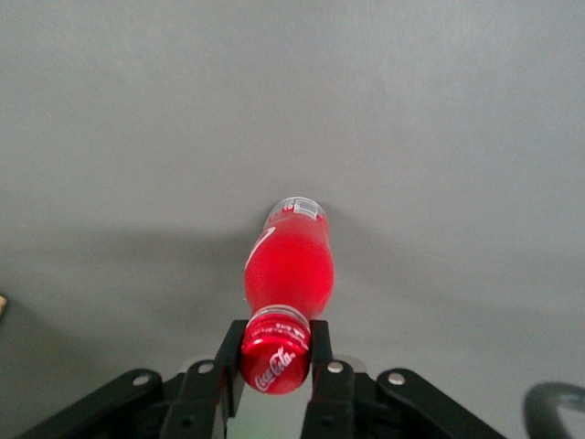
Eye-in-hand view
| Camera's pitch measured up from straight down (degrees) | 14° |
